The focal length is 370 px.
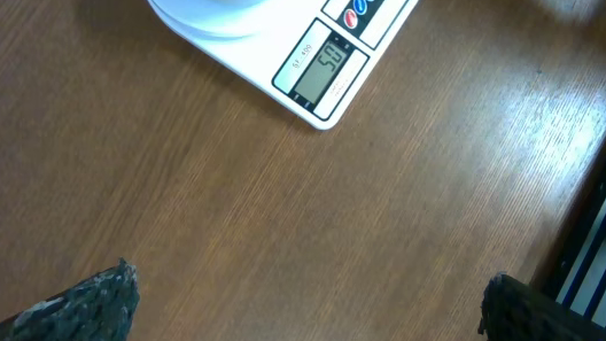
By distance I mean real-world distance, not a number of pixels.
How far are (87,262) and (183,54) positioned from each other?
19.0 centimetres

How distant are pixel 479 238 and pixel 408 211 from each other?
2.64 inches

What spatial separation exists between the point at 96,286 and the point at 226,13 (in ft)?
0.815

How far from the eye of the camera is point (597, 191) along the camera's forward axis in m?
0.317

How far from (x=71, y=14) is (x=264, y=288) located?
0.943 feet

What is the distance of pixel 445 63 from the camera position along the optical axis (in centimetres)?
32.4

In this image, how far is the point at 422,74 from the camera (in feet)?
1.062

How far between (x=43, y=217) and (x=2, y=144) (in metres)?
0.071

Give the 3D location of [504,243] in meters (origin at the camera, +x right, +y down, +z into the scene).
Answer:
(0.176, 0.064, 0.319)

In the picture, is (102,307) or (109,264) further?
(109,264)

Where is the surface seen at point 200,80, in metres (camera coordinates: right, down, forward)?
(-0.088, -0.077, 0.321)

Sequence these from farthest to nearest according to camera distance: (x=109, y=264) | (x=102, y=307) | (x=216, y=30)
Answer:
(x=109, y=264)
(x=216, y=30)
(x=102, y=307)

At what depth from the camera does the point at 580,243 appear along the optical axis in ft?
0.998

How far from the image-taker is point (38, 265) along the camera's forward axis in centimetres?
31.2

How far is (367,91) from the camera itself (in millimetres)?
322

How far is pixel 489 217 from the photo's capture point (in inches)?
12.60

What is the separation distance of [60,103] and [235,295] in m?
0.219

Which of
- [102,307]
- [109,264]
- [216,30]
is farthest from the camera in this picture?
[109,264]

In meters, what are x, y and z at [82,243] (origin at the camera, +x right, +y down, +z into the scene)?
(-0.182, 0.060, 0.313)

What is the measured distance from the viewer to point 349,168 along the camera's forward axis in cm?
31.9

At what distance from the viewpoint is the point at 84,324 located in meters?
0.077

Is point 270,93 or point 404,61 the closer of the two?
point 270,93

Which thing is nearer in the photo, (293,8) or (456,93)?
(293,8)
